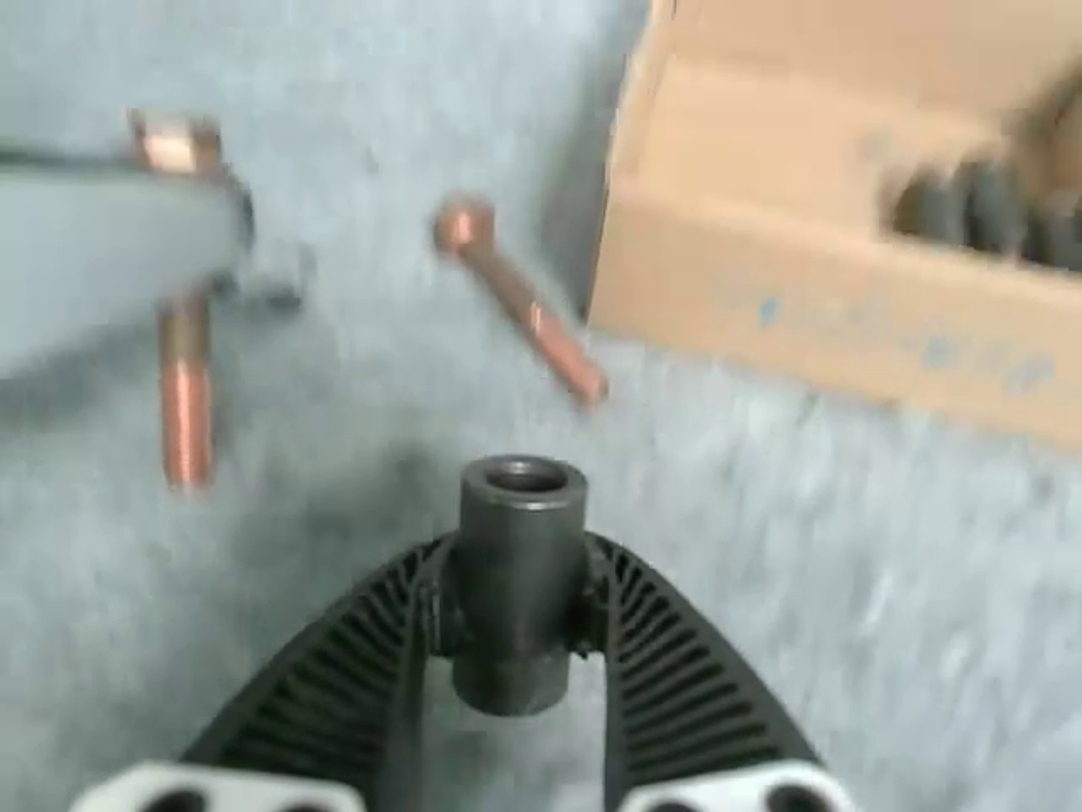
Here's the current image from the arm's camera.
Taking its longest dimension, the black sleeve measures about 4 cm.
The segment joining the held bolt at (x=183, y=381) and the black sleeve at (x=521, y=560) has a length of 9 cm.
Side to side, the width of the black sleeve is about 2 cm.
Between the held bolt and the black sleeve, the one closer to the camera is the black sleeve.
